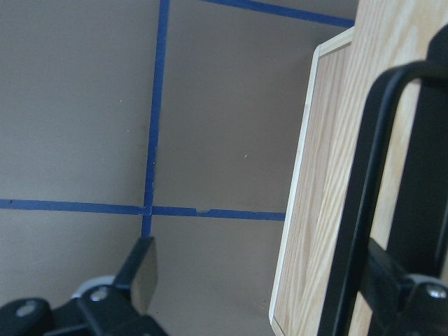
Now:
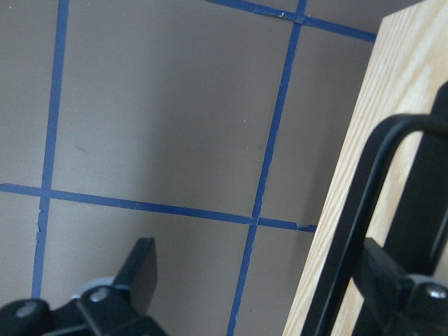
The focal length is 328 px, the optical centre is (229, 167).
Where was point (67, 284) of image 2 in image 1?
out of view
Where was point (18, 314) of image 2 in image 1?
on the gripper
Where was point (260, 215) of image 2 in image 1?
[154, 204]
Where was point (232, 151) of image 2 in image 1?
[111, 135]
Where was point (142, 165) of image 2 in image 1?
[10, 158]
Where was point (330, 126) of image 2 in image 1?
[218, 101]
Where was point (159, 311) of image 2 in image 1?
hidden
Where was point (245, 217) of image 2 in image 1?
[136, 207]
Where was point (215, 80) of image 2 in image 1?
[83, 60]
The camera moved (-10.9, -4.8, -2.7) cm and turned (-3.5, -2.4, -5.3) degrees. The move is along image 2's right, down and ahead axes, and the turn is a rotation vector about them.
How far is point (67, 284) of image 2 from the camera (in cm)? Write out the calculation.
Match in image 1: out of view, so can't triangulate
Depth ≈ 38.5 cm
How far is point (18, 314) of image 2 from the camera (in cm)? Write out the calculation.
Match in image 1: it moves with the camera, so can't triangulate
Depth ≈ 9.0 cm
